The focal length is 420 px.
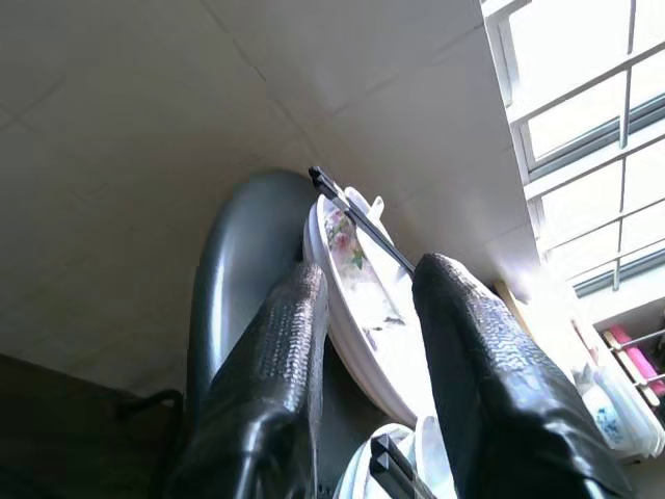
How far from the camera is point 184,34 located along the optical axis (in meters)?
0.423

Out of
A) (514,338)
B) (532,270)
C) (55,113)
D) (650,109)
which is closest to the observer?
(514,338)

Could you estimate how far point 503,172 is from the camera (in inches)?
26.11

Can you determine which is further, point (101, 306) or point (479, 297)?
point (101, 306)

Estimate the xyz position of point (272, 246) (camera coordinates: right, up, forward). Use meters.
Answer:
(-0.045, -0.001, 0.324)

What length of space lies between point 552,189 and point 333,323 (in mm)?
667

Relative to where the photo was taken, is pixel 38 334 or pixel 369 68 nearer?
pixel 369 68

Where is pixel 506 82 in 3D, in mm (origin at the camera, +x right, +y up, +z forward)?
(273, 254, 639)

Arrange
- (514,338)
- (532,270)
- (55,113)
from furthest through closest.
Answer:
1. (532,270)
2. (55,113)
3. (514,338)

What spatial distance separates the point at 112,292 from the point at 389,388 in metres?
0.655

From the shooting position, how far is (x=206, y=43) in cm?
43.4

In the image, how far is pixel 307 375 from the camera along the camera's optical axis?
6.2 centimetres

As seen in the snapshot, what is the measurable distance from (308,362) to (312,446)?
12mm

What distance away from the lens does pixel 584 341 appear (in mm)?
925

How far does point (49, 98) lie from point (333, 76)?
316mm

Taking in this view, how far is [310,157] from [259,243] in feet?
0.954

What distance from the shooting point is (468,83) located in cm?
52.3

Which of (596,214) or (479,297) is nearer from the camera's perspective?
(479,297)

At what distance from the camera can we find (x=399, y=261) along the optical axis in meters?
0.395

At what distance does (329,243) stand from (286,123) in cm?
25.8

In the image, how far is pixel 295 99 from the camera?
501 millimetres

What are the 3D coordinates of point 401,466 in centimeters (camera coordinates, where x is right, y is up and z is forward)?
(2.8, -8.7, 16.4)

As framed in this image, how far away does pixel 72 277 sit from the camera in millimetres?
749
